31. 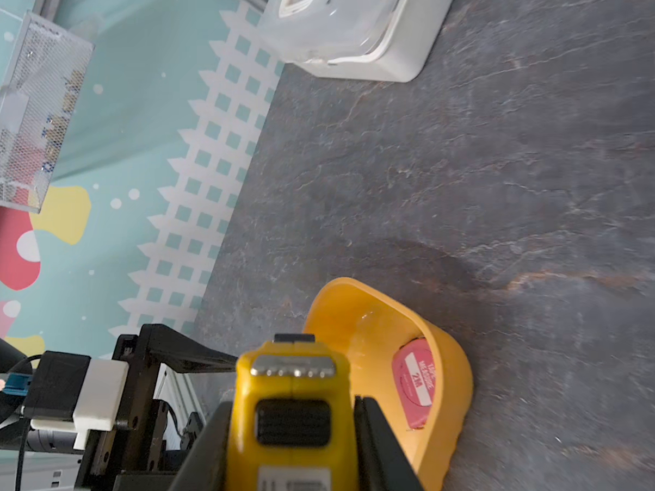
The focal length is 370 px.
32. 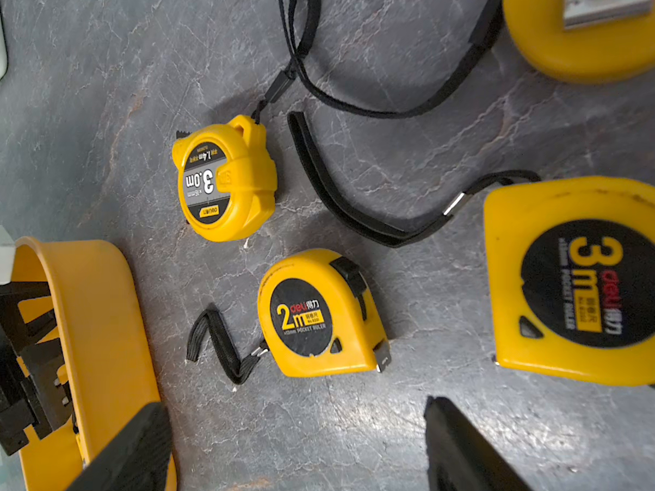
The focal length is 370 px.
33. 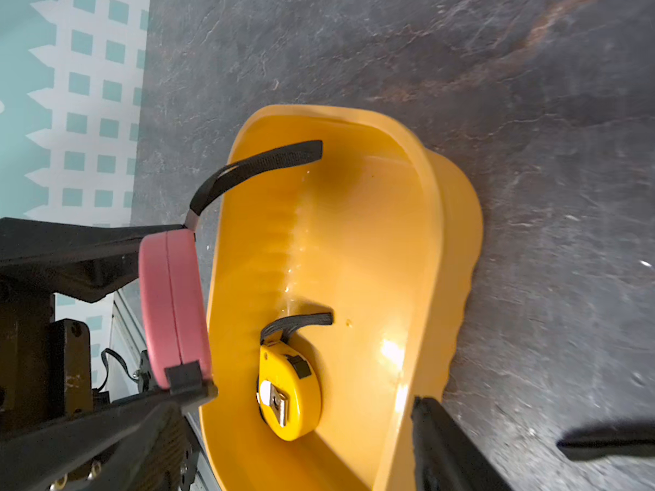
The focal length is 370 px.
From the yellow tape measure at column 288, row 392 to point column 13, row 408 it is 16.2 cm.
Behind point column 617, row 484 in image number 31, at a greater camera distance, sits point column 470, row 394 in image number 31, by 6.2 cm.
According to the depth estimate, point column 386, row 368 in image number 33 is 23.0 cm from the camera.
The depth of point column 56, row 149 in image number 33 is 55.9 cm.
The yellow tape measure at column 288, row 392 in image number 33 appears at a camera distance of 26.4 cm.
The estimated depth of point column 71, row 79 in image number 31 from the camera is 47.6 cm.
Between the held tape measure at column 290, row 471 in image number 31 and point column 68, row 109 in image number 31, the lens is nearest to the held tape measure at column 290, row 471 in image number 31.
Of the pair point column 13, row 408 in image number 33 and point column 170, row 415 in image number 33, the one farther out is point column 13, row 408 in image number 33.
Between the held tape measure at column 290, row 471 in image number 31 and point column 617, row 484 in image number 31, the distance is 26.2 cm.
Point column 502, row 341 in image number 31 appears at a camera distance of 30.6 cm.
